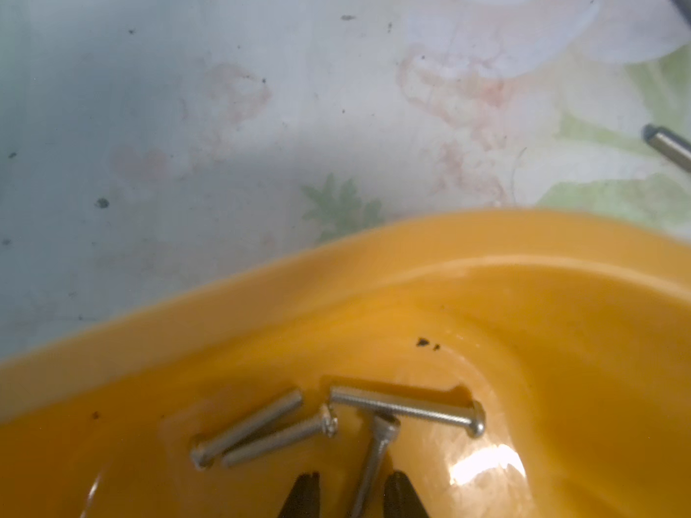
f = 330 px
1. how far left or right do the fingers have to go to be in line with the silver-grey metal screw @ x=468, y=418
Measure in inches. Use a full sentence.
Laterally, the silver-grey metal screw @ x=468, y=418 lies away from the gripper tips by 1.2 inches right.
